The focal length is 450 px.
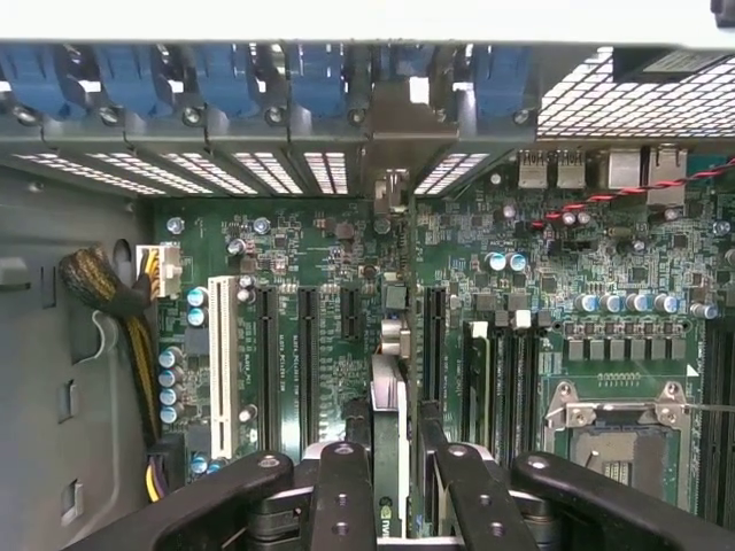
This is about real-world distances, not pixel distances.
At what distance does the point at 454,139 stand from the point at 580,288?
5.72 inches

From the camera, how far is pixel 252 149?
0.122 meters

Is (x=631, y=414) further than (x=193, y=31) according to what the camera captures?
Yes

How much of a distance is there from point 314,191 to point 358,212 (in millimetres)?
29

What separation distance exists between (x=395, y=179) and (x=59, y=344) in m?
0.133

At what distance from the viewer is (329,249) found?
0.223 m

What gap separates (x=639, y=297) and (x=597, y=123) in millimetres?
98

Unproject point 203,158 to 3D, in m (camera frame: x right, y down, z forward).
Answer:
(-0.048, -0.036, 0.132)

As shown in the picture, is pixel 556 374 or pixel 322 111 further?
pixel 556 374

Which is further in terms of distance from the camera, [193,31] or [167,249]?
[167,249]

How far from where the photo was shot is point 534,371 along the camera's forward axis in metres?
0.224

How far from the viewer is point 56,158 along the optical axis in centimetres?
12.8

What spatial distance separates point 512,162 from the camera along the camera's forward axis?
0.202 metres

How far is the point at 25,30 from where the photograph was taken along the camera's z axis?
70 mm

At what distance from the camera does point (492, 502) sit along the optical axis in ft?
0.272

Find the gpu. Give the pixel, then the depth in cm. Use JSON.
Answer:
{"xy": [389, 402], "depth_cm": 13.5}

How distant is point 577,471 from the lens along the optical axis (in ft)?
0.318

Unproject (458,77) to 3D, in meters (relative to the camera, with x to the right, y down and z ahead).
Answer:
(0.022, -0.049, 0.108)
